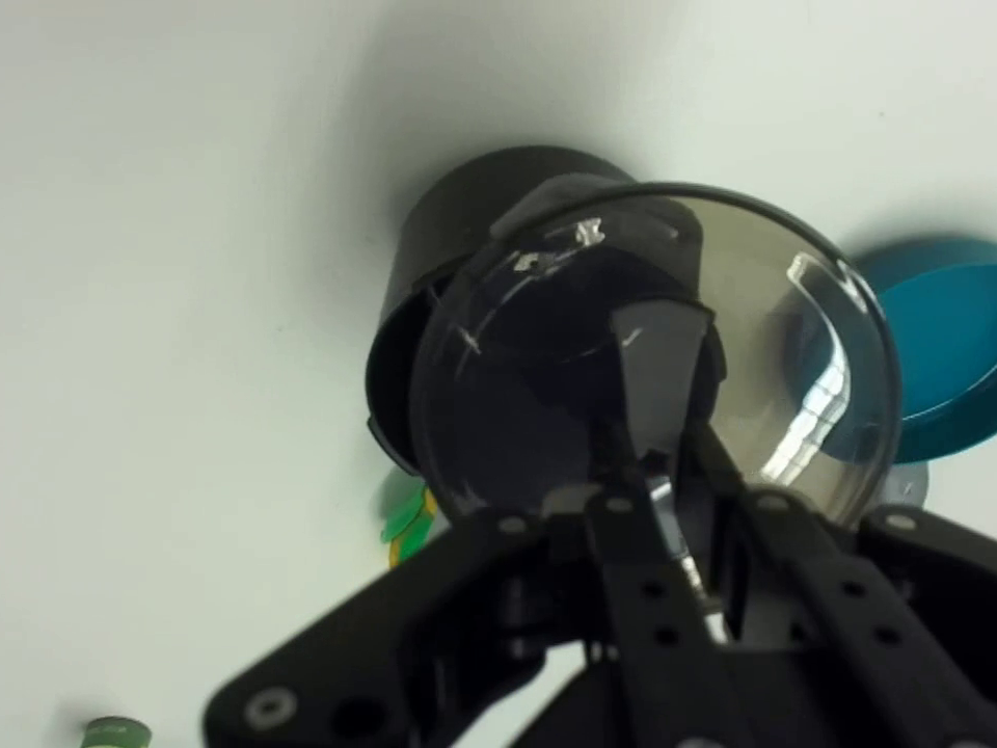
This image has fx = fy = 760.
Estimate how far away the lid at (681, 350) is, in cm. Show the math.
Actual size ≈ 10.4 cm
Edges: (421, 344), (893, 356)
Size in the image = √((893 − 421)² + (356 − 344)²) = 472 px
Distance = focal length × actual size ÷ size in the image = 760 × 10.4 ÷ 472 = 16.7 cm
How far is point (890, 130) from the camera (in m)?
0.284
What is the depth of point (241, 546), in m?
0.422
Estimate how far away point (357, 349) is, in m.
0.339
